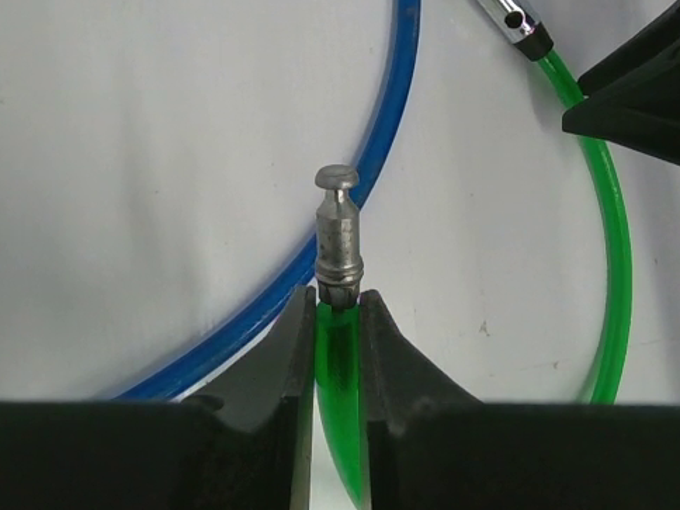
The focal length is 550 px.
depth difference (point 319,441 farther than point 7,447) = 21.8 centimetres.
point 79,388 depth (from camera) = 20.8 centimetres.
point 233,285 z-depth = 23.8 centimetres.
proximity winner point 85,160 vs point 269,229 = Point 85,160.
camera range to point 225,364 = 23.2 centimetres.
Euclidean distance point 7,447 to point 225,364 = 20.3 centimetres.
